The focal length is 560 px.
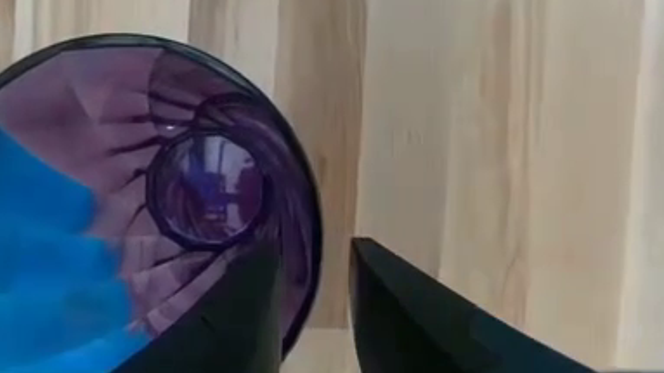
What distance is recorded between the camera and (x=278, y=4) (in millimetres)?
274

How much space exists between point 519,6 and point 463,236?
117 mm

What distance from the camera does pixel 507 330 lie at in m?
0.07

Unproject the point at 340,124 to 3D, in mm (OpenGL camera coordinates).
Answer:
(4, 31, -281)

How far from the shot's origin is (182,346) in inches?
2.48

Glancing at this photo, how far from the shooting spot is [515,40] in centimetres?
28.6

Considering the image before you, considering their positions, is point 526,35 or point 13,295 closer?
point 13,295

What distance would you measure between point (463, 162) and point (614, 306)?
0.348ft

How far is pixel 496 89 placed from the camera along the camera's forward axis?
0.942 ft

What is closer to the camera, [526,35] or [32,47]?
[32,47]

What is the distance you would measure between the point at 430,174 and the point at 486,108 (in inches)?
1.68

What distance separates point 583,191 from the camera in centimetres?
29.5

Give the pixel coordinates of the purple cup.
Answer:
(101, 200)

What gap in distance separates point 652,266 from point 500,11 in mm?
149

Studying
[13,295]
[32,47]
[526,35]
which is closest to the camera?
[13,295]

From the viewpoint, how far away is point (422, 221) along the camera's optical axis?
0.29m

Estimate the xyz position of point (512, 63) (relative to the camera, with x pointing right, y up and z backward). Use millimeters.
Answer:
(88, 61, -287)

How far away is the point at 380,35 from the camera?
28.0 centimetres
